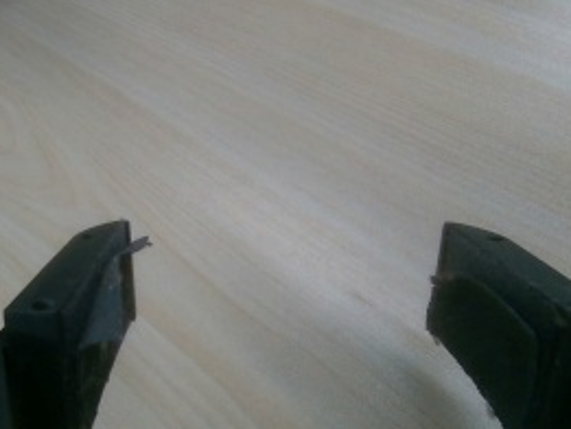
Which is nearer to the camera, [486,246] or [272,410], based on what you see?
[486,246]

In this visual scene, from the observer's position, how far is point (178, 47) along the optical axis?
20.2 cm

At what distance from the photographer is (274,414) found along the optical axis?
0.415 feet

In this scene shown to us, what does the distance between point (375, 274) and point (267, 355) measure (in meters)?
0.039

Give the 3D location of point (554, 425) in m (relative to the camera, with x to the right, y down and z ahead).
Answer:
(0.039, 0.031, 0.073)

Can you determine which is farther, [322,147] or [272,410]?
[322,147]

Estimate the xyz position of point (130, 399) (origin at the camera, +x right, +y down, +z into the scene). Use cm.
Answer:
(-4.5, 5.3, 13.2)

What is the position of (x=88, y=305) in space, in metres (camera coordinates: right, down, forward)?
(-0.031, 0.014, 0.073)

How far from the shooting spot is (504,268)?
80 mm

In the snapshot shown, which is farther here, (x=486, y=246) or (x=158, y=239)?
(x=158, y=239)

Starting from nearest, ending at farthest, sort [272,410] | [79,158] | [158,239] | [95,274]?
[95,274] → [272,410] → [158,239] → [79,158]

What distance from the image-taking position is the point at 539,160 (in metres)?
0.153

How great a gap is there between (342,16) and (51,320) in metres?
0.173

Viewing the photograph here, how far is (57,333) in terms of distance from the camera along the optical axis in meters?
0.064

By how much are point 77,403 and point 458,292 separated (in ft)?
0.226

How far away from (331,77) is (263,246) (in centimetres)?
7.2

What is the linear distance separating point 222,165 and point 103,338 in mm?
96

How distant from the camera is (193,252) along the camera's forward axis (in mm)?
153

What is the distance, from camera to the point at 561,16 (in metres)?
0.180

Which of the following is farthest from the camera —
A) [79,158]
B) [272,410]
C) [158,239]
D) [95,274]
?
[79,158]

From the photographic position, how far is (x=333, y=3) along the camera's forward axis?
0.201 metres

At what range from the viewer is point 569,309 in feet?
0.226

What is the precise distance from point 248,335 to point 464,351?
0.065 metres
